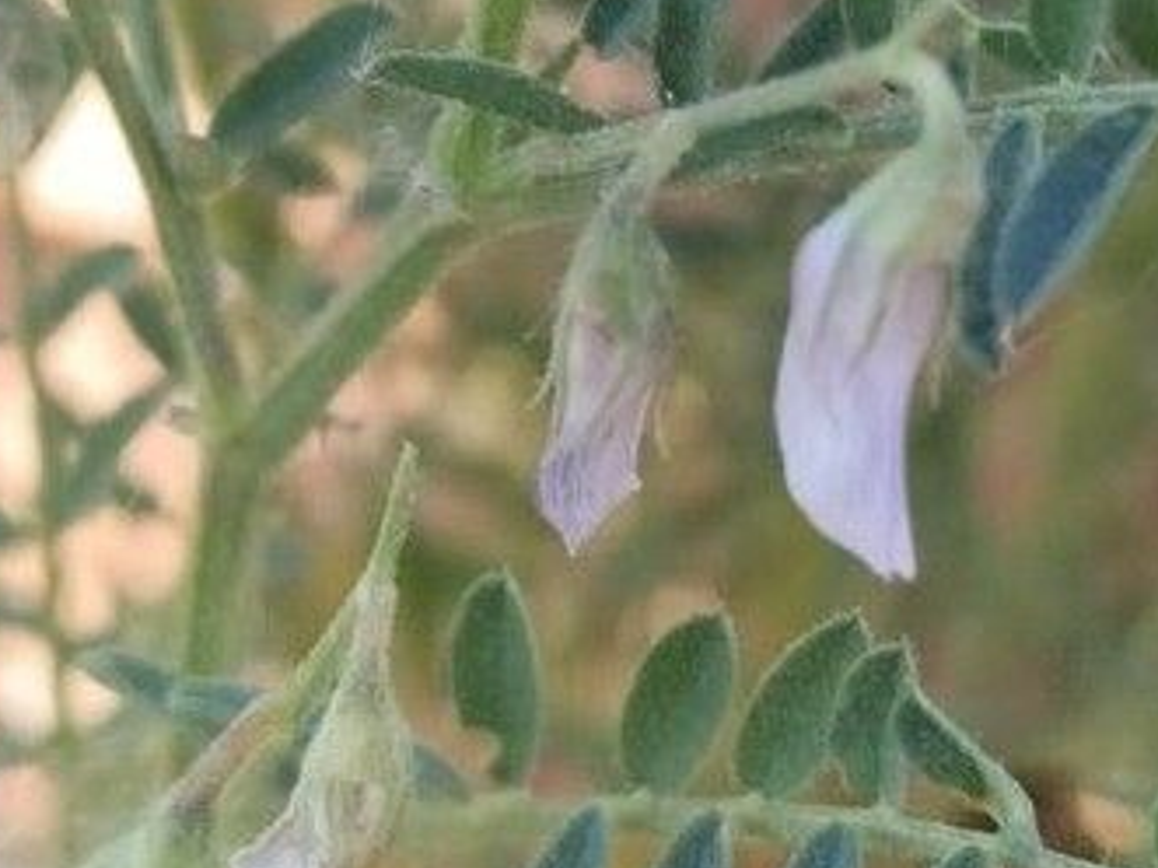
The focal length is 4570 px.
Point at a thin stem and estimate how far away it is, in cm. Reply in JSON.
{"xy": [802, 831], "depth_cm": 18.6}
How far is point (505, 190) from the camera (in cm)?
18.0
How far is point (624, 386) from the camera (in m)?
0.171
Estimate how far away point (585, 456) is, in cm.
17.2
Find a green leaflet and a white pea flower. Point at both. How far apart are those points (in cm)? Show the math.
Green leaflet: pixel (498, 673), depth ~ 19.7 cm
White pea flower: pixel (872, 330), depth ~ 16.3 cm
Offset in the image plane ~ 2.2 cm
Depth offset = 19.7 - 16.3 = 3.4 cm
Distance = sqrt(offset in the image plane**2 + depth offset**2) = sqrt(2.2**2 + 3.4**2) = 4.0 cm
